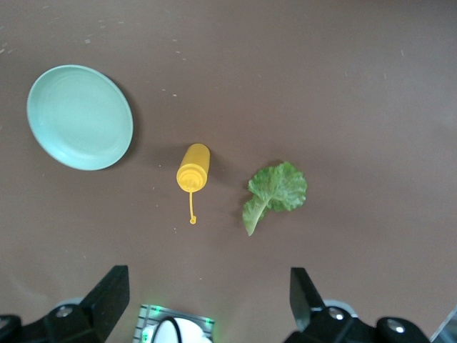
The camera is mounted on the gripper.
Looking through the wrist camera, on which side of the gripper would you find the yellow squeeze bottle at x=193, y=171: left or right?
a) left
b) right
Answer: a)
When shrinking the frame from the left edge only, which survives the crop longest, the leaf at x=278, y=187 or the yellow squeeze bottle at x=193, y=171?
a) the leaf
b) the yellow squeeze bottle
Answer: a)
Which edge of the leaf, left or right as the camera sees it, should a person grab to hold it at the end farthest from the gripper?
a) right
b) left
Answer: a)
